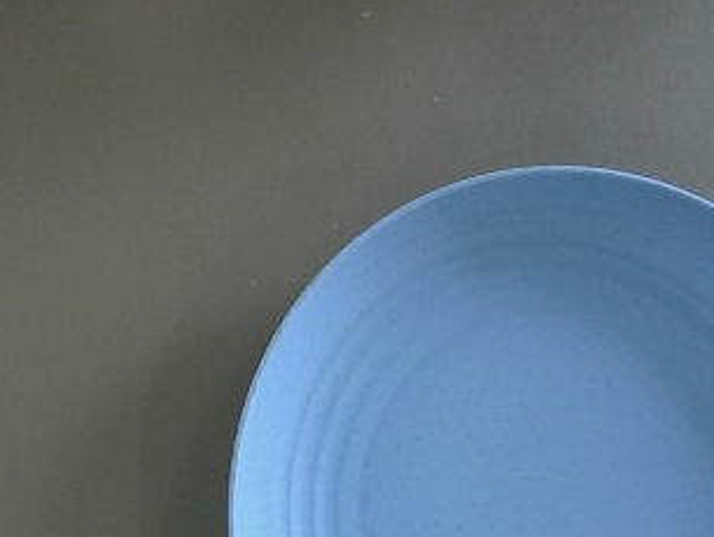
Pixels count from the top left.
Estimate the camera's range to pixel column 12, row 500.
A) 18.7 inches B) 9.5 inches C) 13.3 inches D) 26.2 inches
C)
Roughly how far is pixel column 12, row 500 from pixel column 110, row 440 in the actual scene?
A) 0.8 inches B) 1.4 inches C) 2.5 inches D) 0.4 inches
B)
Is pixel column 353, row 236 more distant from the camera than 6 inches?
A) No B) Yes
B)
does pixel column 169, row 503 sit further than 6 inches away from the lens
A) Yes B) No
A)
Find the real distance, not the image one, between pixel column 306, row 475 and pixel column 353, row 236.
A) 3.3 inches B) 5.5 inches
A)
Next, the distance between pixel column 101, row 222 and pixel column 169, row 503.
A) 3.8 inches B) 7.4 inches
A)
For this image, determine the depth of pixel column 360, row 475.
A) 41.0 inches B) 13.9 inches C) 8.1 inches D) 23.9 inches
B)
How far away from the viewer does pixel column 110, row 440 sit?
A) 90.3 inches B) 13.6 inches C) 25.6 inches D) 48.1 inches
B)
